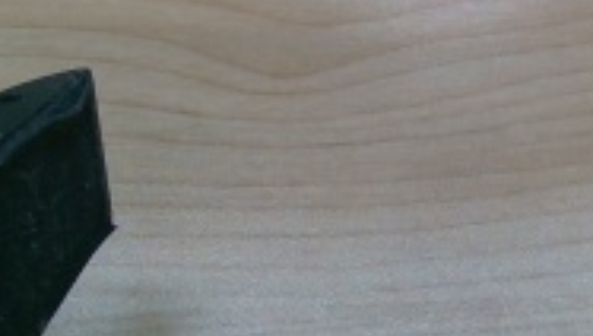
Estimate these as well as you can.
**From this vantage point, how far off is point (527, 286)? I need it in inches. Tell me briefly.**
The z-distance from the camera to point (527, 286) is 4.7 inches.

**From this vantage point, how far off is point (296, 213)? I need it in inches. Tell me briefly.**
The z-distance from the camera to point (296, 213) is 5.0 inches.

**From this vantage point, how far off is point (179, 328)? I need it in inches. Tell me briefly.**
The z-distance from the camera to point (179, 328) is 4.6 inches.

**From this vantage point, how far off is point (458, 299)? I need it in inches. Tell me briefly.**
The z-distance from the camera to point (458, 299) is 4.7 inches.

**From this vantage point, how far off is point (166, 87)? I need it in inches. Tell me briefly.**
The z-distance from the camera to point (166, 87) is 5.6 inches.

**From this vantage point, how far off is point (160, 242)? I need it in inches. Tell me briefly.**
The z-distance from the camera to point (160, 242) is 4.9 inches.

